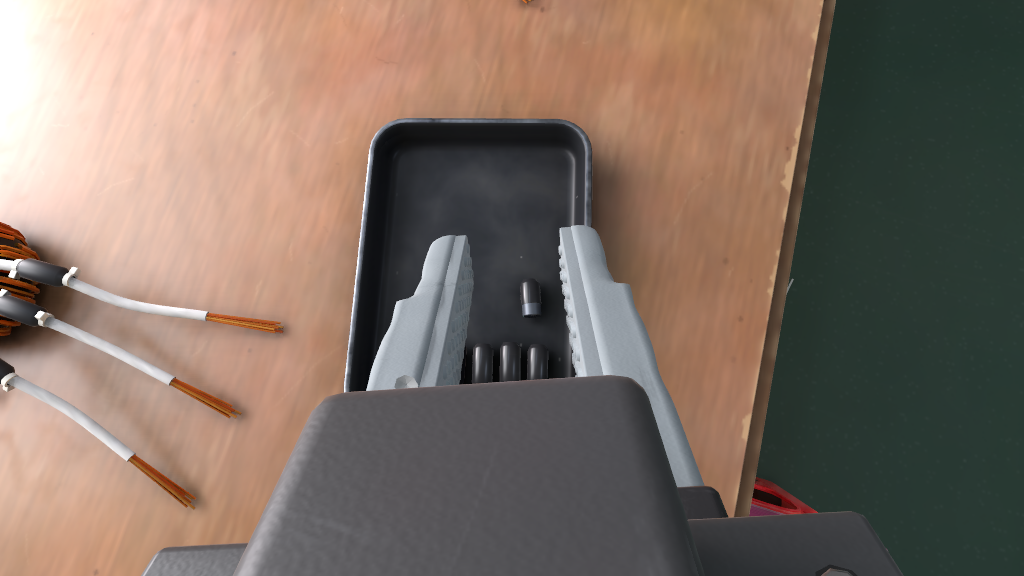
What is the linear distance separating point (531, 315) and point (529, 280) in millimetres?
25

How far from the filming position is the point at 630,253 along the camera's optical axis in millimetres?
390

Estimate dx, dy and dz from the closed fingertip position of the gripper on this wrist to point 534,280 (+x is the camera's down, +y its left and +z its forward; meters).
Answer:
(0.005, -0.014, 0.208)

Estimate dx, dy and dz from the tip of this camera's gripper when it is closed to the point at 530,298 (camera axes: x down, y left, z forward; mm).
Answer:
(17, -11, 203)

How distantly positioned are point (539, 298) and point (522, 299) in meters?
0.01

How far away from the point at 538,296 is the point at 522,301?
11 millimetres

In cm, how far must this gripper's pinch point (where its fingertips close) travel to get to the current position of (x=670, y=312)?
23.9

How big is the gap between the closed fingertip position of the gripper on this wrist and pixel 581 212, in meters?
0.22

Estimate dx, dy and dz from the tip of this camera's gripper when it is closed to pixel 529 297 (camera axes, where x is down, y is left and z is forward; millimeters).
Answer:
(16, -11, 203)

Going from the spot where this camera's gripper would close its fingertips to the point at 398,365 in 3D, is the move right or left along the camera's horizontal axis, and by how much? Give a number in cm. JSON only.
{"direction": "left", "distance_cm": 2.3}

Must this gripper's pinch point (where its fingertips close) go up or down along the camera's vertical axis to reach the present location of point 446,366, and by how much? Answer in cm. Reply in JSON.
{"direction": "down", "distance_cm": 2.6}

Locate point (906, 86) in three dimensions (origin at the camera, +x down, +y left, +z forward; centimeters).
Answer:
(-44.2, -86.5, 120.4)

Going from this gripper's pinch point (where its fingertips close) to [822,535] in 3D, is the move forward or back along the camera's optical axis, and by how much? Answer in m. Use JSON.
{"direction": "back", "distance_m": 0.110}

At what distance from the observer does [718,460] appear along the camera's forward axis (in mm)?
356

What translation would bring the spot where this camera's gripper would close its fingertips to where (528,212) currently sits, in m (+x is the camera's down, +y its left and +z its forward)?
(-0.045, -0.011, 0.231)

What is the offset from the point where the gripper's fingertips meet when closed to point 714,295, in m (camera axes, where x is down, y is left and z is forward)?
(0.015, -0.139, 0.212)

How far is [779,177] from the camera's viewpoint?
0.40 m

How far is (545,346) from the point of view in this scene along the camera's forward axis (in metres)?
0.37

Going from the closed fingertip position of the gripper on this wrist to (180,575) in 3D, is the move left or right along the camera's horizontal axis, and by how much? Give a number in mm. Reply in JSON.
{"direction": "left", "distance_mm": 38}

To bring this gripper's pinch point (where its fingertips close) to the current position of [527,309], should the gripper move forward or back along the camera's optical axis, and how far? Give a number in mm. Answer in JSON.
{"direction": "forward", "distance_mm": 202}
